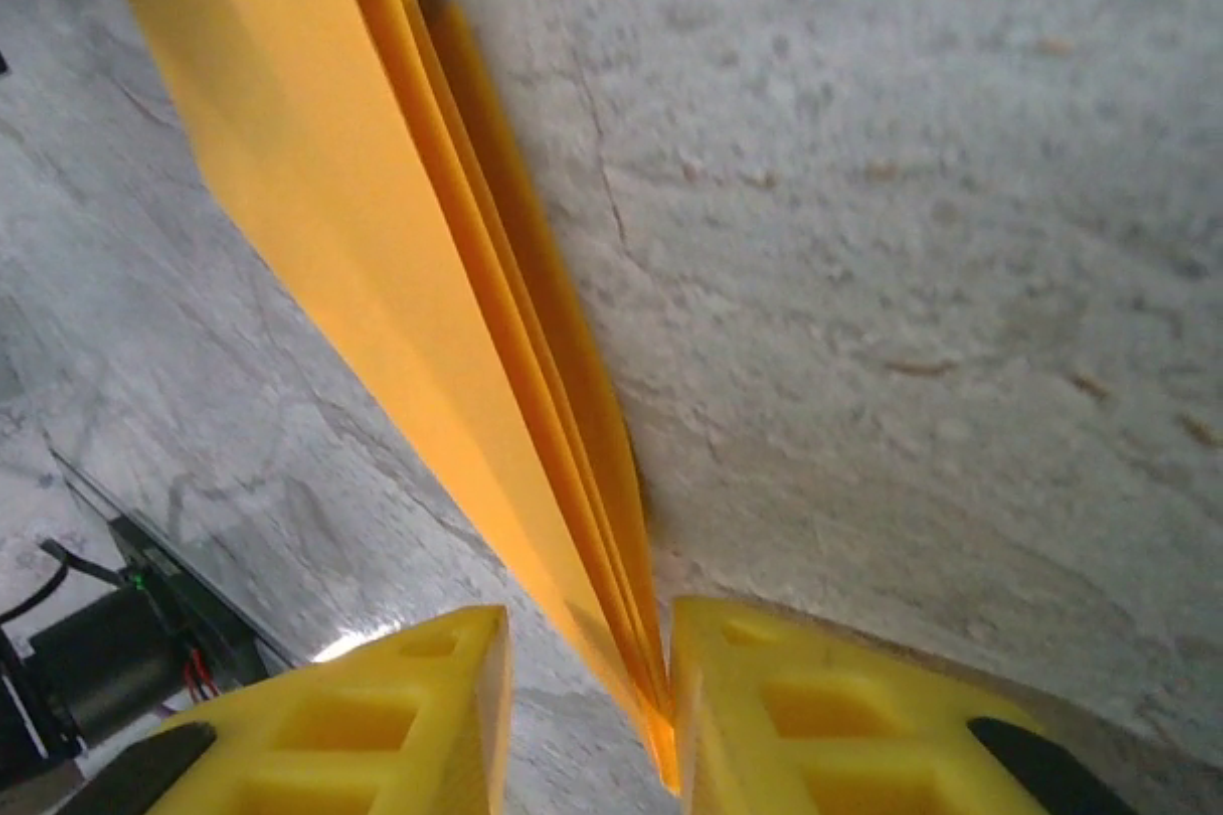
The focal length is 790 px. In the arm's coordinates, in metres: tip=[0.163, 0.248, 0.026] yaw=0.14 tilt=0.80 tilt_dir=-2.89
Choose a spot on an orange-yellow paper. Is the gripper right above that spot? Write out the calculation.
Orange-yellow paper: pixel (344, 119)
Going straight down, the gripper lands at: (611, 621)
Error right in the picture: about -0.052 m
Error up in the picture: about 0.052 m
Picture right, in the arm's axes = (cos(yaw), sin(yaw)) = (cos(0.14), sin(0.14)) = (0.990, 0.140)
Picture up, in the arm's axes = (-sin(yaw), cos(yaw)) = (-0.140, 0.990)
Move = error right * picture right + error up * picture up = -0.052 * (0.990, 0.140) + 0.052 * (-0.140, 0.990) = (-0.059, 0.044) m
Target = tip + move = (0.163, 0.248) + (-0.059, 0.044) = (0.104, 0.292) m
Length of the move = sqrt((-0.059)^2 + 0.044^2) = 0.074 m
Lined up (within 0.02 m)? 0.074 >= 0.02, so no
